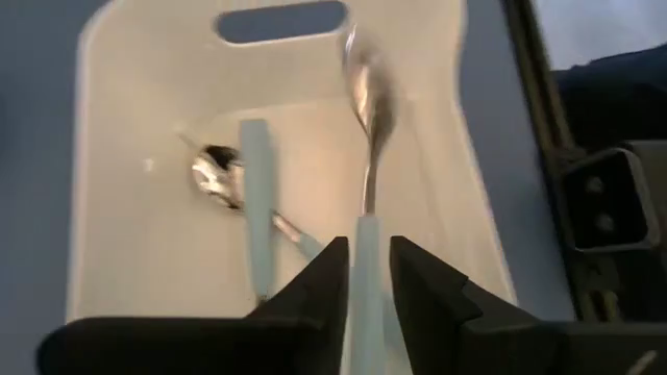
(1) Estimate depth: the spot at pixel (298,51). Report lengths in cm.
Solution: Maybe 16.1 centimetres.
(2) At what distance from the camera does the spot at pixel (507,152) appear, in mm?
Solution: It's 192 millimetres away.
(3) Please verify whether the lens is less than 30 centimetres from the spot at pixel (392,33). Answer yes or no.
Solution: yes
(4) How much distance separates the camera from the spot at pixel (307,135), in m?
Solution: Approximately 0.191 metres.
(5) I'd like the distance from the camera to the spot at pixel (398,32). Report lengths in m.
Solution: Roughly 0.151 metres.
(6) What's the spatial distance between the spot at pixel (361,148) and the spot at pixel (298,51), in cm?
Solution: I'd say 6.0 centimetres.
